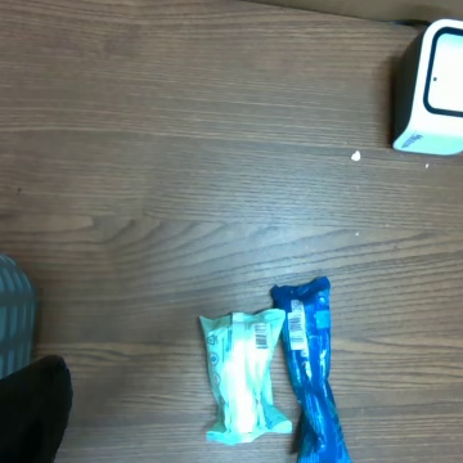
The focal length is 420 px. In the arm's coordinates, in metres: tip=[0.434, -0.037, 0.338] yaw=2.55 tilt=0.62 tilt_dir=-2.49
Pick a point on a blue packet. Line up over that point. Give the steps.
Blue packet: at (301, 300)
Going straight down, the gripper lands at: (208, 306)
Error right in the picture ≈ 0.093 m
Error up in the picture ≈ 0.007 m
Picture right, in the arm's axes = (cos(yaw), sin(yaw)) = (cos(2.55), sin(2.55)) = (-0.830, 0.558)
Picture up, in the arm's axes = (-sin(yaw), cos(yaw)) = (-0.558, -0.830)
Move = error right × picture right + error up × picture up = 0.093 × (-0.830, 0.558) + 0.007 × (-0.558, -0.830) = (-0.081, 0.046) m
Target = tip + move = (0.434, -0.037) + (-0.081, 0.046) = (0.353, 0.009) m
Length of the move = √((-0.081)² + 0.046²) = 0.093 m
Lined up before the move (within 0.02 m)? 0.093 ≥ 0.02, so no
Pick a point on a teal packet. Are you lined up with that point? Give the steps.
Teal packet: at (241, 335)
Going straight down, the gripper lands at: (208, 306)
Error right in the picture ≈ 0.030 m
Error up in the picture ≈ -0.025 m
Picture right, in the arm's axes = (cos(yaw), sin(yaw)) = (cos(2.55), sin(2.55)) = (-0.830, 0.558)
Picture up, in the arm's axes = (-sin(yaw), cos(yaw)) = (-0.558, -0.830)
Move = error right × picture right + error up × picture up = 0.030 × (-0.830, 0.558) + (-0.025) × (-0.558, -0.830) = (-0.011, 0.037) m
Target = tip + move = (0.434, -0.037) + (-0.011, 0.037) = (0.423, 0.000) m
Length of the move = √((-0.011)² + 0.037²) = 0.039 m
Lined up (within 0.02 m)? 0.039 ≥ 0.02, so no
